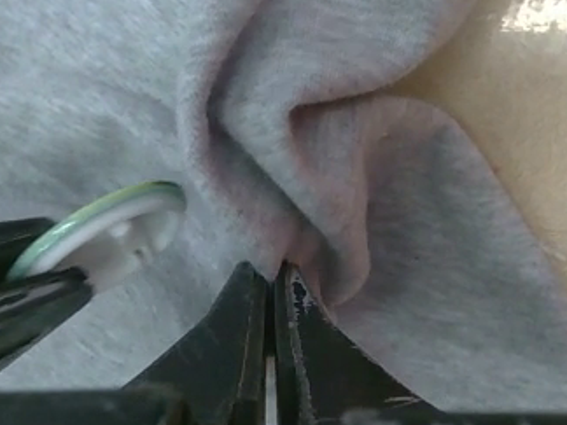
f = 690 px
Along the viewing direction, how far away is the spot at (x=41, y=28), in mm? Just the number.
230
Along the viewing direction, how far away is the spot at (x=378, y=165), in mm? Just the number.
185
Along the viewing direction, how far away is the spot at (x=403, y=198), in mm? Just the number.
192
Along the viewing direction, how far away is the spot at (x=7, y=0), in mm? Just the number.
233
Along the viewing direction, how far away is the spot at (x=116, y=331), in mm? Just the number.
237
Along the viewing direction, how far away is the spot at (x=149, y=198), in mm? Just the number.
140
